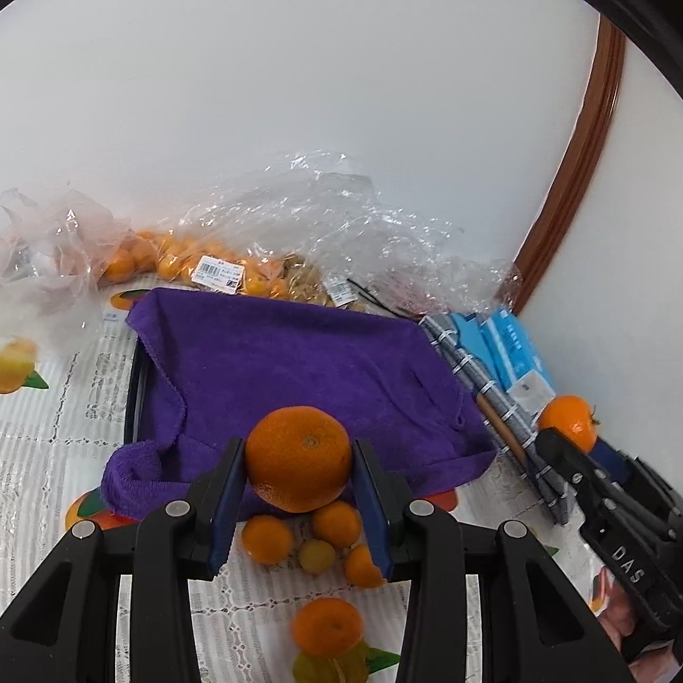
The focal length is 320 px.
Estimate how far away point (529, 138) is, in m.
0.380
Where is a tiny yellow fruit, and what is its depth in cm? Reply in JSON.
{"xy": [316, 556], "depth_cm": 17.8}
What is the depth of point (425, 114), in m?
0.353
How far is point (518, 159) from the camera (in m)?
0.415
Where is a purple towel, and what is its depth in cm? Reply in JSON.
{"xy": [283, 368], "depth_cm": 31.2}
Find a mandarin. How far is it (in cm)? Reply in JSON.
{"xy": [299, 455], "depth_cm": 10.2}
